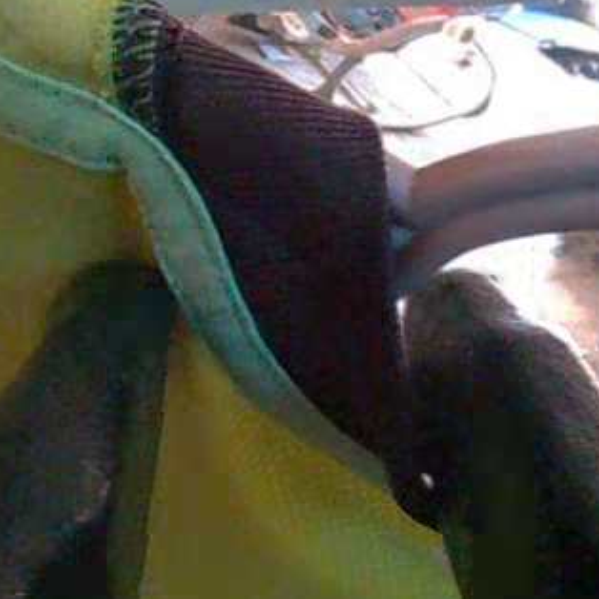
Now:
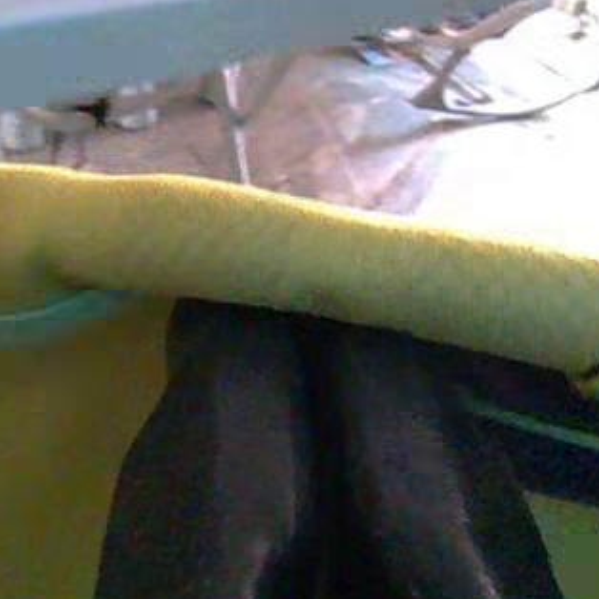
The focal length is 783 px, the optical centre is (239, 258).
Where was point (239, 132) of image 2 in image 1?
hidden
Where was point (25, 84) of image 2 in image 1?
out of view
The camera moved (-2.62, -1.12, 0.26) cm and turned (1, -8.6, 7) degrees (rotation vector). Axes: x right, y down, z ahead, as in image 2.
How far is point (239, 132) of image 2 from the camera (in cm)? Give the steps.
Same point in image 1: hidden, so can't triangulate
Estimated depth ≈ 105.4 cm
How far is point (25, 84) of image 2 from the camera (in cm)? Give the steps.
Same point in image 1: out of view, so can't triangulate
Estimated depth ≈ 36.9 cm
